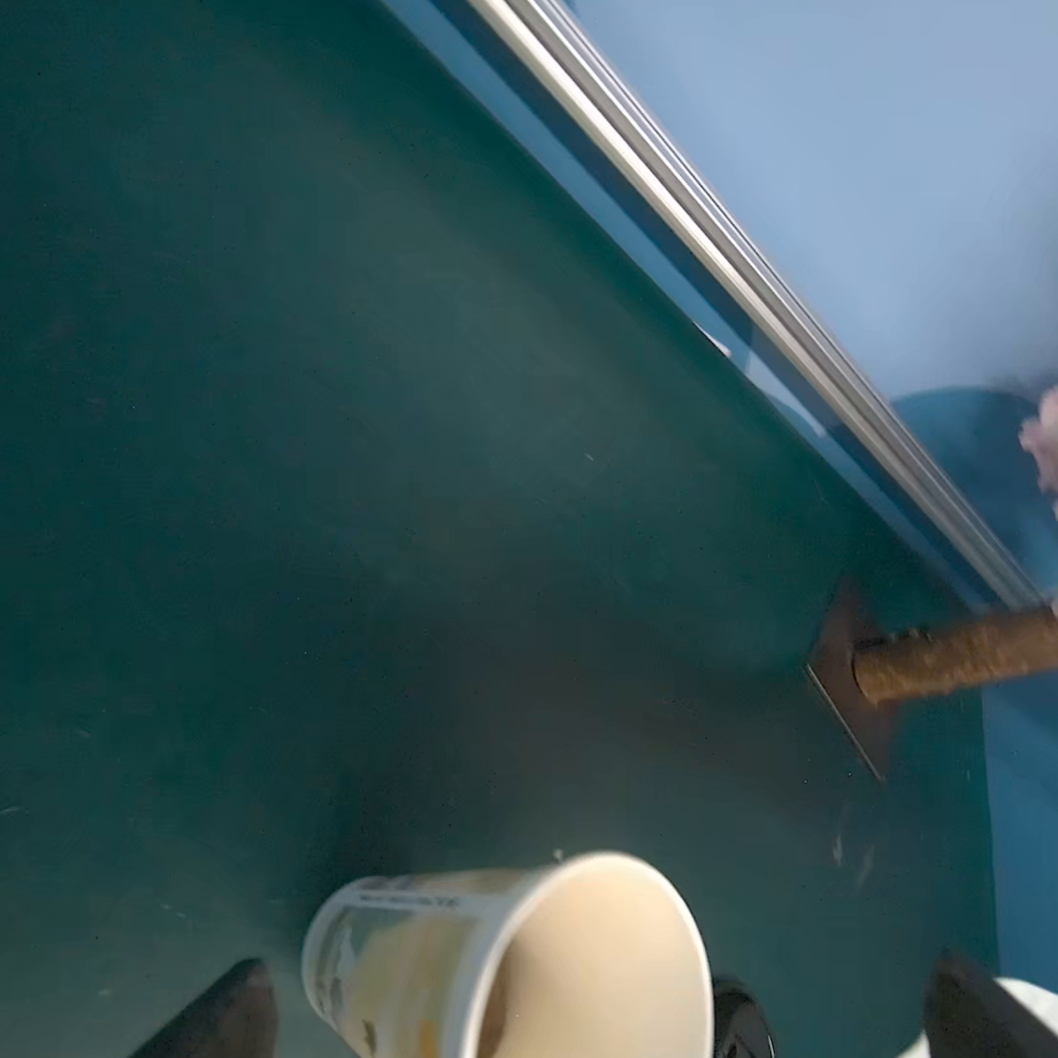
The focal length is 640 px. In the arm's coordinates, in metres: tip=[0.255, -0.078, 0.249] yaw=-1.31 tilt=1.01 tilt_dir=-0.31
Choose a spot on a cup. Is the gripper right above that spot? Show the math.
Cup: at (481, 985)
Where the gripper would land: (224, 856)
Error right in the image: about 0.025 m
Error up in the image: about -0.020 m
Image right, in the arm's axes = (cos(yaw), sin(yaw)) = (cos(-1.31), sin(-1.31)) = (0.258, -0.966)
Image up, in the arm's axes = (-sin(yaw), cos(yaw)) = (0.966, 0.258)
Move = error right * image right + error up * image up = 0.025 * (0.258, -0.966) + (-0.020) * (0.966, 0.258) = (-0.013, -0.029) m
New position = tip + move = (0.255, -0.078) + (-0.013, -0.029) = (0.242, -0.107) m
Length of the move = sqrt((-0.013)^2 + (-0.029)^2) = 0.032 m
Lined up (within 0.02 m)? 0.032 >= 0.02, so no
